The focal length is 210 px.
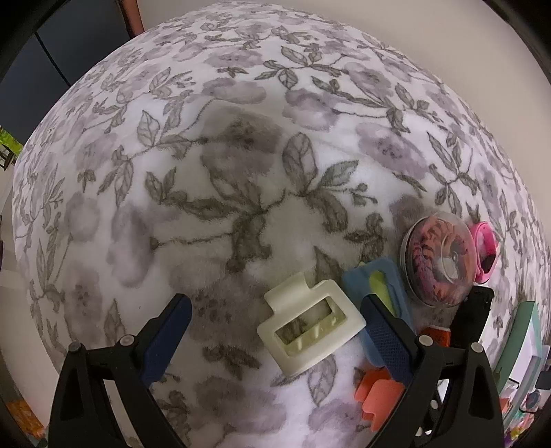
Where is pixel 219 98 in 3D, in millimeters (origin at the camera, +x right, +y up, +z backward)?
(-53, 134, -168)

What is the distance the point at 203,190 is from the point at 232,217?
3.1cm

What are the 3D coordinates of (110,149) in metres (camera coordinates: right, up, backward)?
(-0.165, 0.088, -0.153)

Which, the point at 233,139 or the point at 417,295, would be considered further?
the point at 233,139

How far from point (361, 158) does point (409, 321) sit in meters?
0.128

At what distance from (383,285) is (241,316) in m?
0.091

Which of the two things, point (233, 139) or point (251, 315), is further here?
point (233, 139)

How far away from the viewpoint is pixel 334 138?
159mm

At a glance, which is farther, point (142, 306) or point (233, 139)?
point (233, 139)

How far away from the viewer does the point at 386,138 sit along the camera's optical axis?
0.534ft

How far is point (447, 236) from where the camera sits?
0.374 feet

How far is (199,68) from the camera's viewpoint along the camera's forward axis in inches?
7.17

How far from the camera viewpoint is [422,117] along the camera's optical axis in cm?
17.6

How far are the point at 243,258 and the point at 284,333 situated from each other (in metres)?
0.055

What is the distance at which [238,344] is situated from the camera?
0.121 metres

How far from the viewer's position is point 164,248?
0.133 meters

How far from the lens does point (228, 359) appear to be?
118 millimetres

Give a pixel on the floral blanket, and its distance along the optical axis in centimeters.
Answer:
[207,172], 14.7 centimeters
